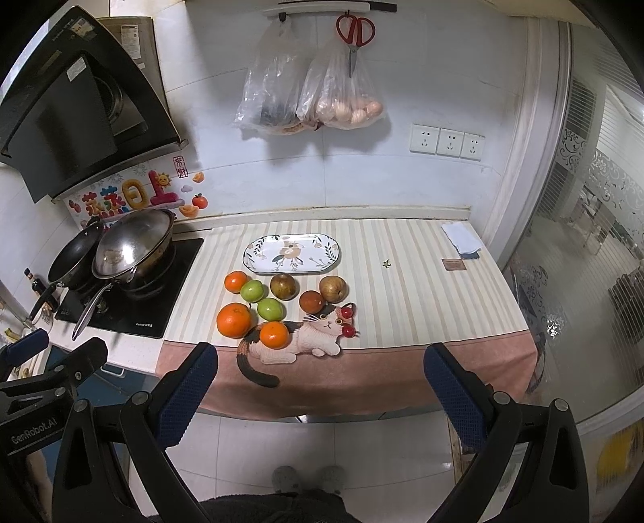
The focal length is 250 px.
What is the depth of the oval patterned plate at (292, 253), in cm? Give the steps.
Physical size ≈ 28.4 cm
Edge pixels: (243, 254), (339, 253)
Size in pixels = √((339 − 243)² + (254 − 253)²) = 96 px
Distance from the camera = focal length × physical size ÷ size in pixels = 250 × 28.4 ÷ 96 = 74.0 cm
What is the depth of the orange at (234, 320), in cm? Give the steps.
Physical size ≈ 8.0 cm
Edge pixels: (234, 302), (234, 338)
Size in pixels = 338 − 302 = 36 px
Distance from the camera = focal length × physical size ÷ size in pixels = 250 × 8.0 ÷ 36 = 55.6 cm
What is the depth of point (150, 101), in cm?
40.0
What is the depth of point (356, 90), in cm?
47.9
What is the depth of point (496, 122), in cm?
53.9
